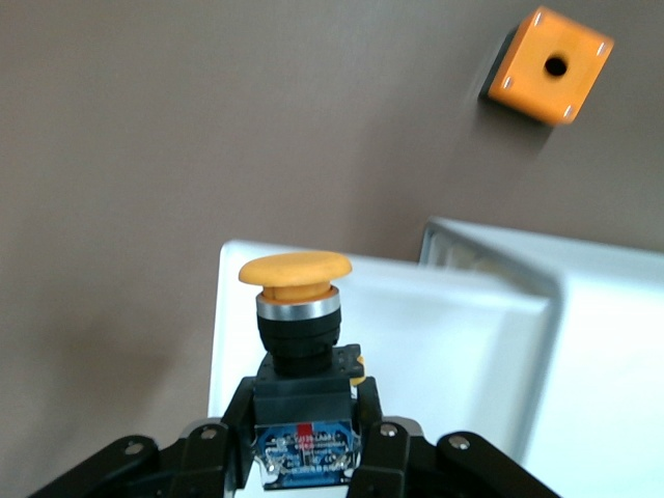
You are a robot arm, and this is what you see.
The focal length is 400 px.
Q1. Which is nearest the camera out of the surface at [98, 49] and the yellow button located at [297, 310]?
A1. The yellow button located at [297, 310]

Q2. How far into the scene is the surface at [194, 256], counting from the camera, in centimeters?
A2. 46.7 centimeters

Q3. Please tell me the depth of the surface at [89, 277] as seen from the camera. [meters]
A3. 0.475 meters

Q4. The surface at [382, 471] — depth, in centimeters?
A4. 9.1 centimeters

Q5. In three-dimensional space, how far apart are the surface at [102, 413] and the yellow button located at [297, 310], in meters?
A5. 0.516 meters

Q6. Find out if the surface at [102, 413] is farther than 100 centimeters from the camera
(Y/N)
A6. N

